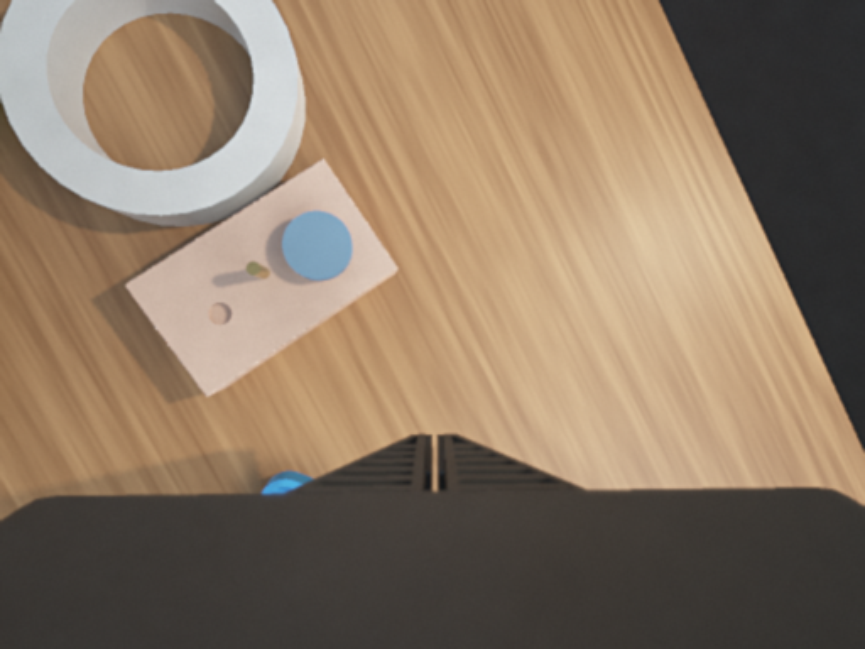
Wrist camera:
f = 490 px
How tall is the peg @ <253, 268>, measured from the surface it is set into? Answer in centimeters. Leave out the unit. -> 1.8
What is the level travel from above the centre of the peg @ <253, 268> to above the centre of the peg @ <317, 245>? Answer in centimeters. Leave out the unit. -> 2.4
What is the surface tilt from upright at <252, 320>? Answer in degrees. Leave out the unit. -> 90
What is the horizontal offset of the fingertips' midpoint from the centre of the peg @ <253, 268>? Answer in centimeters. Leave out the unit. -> 8.6
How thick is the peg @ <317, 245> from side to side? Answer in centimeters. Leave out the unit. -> 2.7
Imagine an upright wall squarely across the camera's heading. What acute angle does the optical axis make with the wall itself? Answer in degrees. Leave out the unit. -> 8
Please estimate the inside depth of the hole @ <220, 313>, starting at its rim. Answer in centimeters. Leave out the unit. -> 0.3
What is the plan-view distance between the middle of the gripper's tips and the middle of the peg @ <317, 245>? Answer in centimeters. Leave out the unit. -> 8.1
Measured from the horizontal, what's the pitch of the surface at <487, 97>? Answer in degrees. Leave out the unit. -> 0
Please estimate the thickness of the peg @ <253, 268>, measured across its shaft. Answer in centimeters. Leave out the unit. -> 0.5
